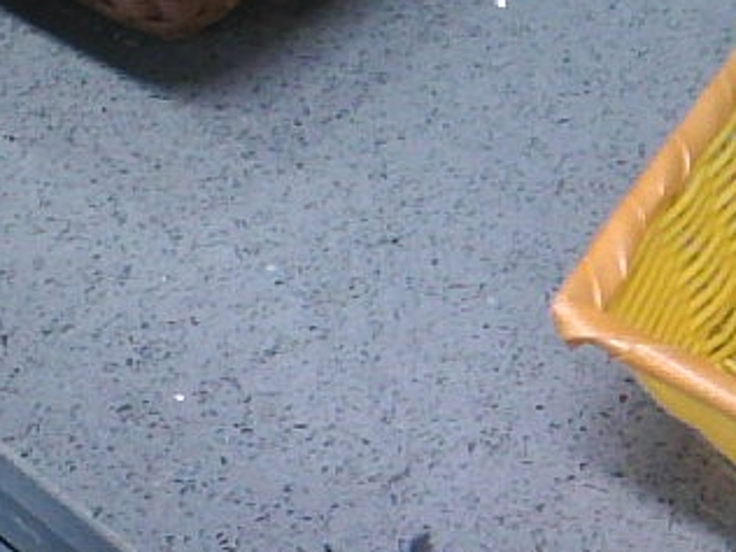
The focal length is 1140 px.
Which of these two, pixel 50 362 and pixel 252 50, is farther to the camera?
pixel 252 50

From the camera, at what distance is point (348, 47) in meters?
0.495

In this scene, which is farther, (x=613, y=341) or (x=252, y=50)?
(x=252, y=50)

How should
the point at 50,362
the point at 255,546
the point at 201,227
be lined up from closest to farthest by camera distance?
the point at 255,546, the point at 50,362, the point at 201,227

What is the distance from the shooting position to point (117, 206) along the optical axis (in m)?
0.436

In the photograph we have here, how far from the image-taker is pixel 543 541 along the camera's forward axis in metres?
0.342

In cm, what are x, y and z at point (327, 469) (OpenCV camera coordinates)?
(-1.3, 6.1, 36.0)

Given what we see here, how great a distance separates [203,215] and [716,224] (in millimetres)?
186

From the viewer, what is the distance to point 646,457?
360 mm

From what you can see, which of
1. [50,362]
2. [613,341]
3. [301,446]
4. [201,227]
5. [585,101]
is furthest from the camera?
[585,101]

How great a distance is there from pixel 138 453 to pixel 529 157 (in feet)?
0.629

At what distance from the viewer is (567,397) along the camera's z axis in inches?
14.82

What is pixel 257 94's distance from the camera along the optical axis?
47.6 centimetres

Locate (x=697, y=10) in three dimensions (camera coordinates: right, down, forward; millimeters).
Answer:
(144, -115, 510)

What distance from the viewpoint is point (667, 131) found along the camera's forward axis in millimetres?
459

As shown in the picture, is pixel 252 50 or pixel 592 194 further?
pixel 252 50

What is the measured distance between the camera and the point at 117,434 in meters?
0.370

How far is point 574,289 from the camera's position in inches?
11.94

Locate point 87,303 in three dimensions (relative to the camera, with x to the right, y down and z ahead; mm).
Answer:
(-99, 10, 406)

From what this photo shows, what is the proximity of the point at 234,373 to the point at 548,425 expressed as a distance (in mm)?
106

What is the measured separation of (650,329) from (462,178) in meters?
0.137

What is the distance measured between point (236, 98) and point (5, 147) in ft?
0.304
